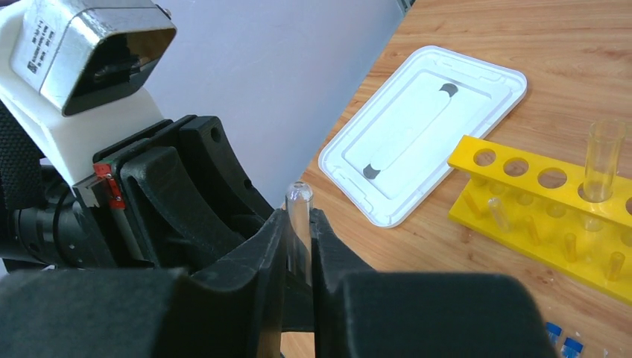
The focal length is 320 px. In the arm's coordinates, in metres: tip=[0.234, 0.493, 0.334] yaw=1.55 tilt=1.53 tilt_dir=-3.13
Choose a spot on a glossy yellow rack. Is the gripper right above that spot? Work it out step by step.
Glossy yellow rack: pixel (530, 212)
Spot straight below the gripper: (471, 334)
Gap right in the picture ≈ 0.100 m
Gap up in the picture ≈ 0.112 m
Picture right, in the arm's axes = (cos(yaw), sin(yaw)) = (cos(1.55), sin(1.55)) = (0.021, 1.000)
Picture up, in the arm's axes = (-sin(yaw), cos(yaw)) = (-1.000, 0.021)
Move = gap right * picture right + gap up * picture up = 0.100 * (0.021, 1.000) + 0.112 * (-1.000, 0.021) = (-0.110, 0.102) m
Target = tip + move = (0.234, 0.493) + (-0.110, 0.102) = (0.124, 0.595) m
Distance to move = sqrt((-0.110)^2 + 0.102^2) = 0.150 m
Lined up (within 0.02 m)? 0.150 >= 0.02, so no
